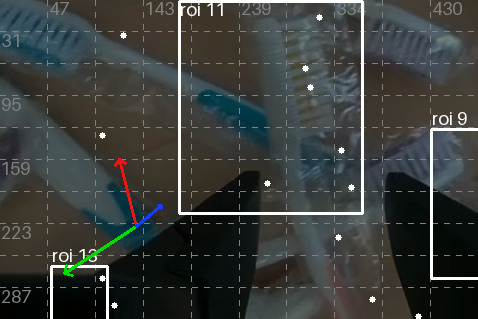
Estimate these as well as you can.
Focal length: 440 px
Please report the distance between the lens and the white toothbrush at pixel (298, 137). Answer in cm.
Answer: around 11 cm
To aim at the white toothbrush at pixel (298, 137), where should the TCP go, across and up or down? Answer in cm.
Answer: 1 cm left / 1 cm up
